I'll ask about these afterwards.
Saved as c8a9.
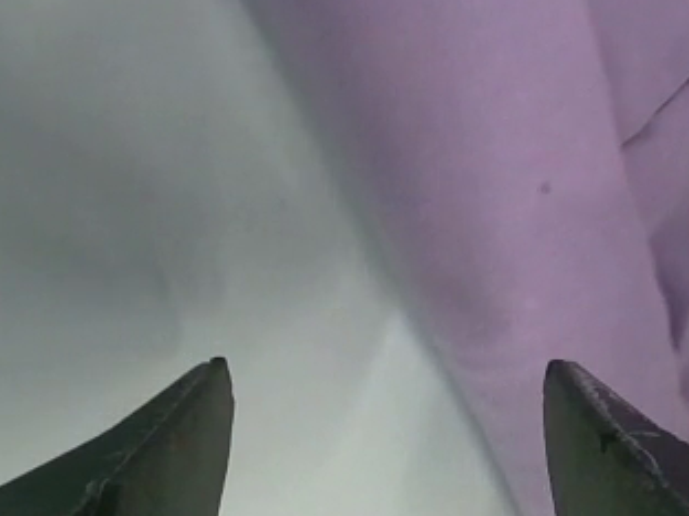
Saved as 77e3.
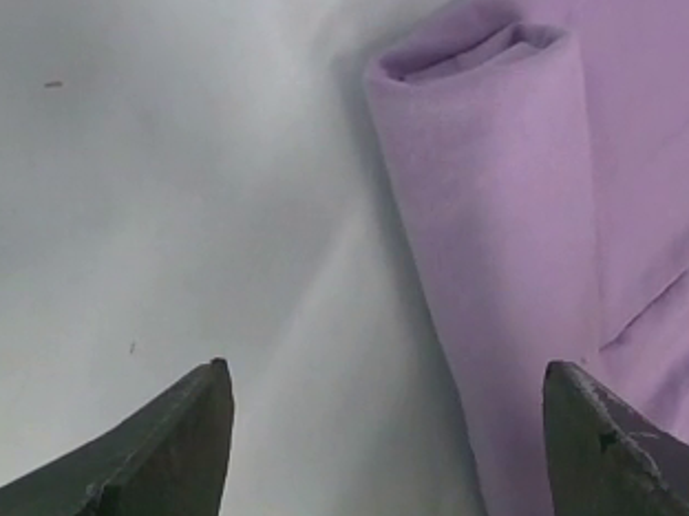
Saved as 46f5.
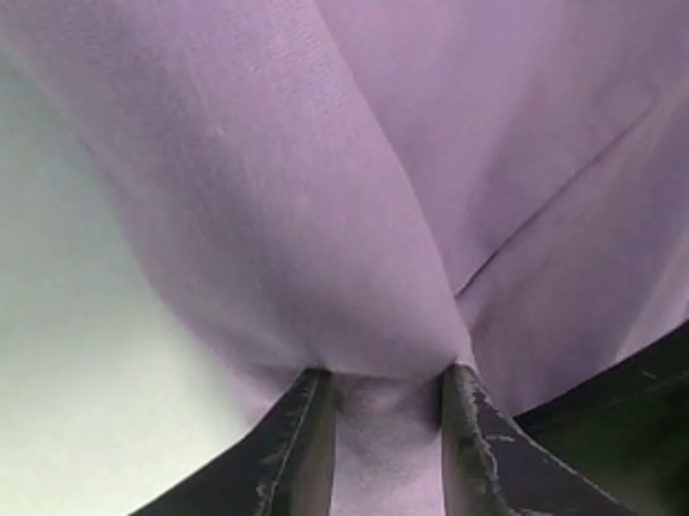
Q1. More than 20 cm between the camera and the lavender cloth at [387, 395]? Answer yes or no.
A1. No

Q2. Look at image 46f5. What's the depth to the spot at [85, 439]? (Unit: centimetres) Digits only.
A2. 16.2

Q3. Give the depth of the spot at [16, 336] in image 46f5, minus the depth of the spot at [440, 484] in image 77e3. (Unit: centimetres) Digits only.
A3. -10.3

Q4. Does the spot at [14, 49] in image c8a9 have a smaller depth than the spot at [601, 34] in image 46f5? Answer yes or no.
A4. Yes

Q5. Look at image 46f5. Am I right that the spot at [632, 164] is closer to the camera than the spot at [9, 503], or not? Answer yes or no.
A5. No

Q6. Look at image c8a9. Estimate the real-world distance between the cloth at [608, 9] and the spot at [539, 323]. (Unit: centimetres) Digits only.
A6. 7.2

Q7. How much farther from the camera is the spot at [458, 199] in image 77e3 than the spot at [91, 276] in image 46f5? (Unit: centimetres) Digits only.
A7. 4.7

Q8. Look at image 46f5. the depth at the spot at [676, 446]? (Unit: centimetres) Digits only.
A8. 19.2

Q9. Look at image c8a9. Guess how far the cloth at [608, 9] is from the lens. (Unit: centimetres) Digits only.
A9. 19.0

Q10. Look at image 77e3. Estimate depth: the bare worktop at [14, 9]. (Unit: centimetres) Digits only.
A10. 15.4

